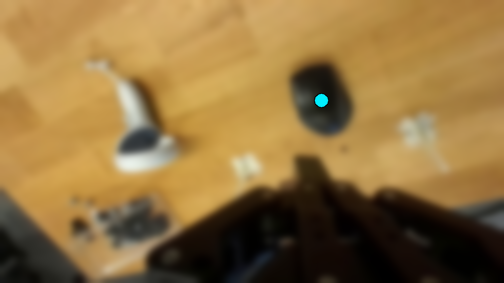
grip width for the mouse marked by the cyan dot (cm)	6.6
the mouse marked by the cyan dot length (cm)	9.8
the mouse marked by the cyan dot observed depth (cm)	36.2
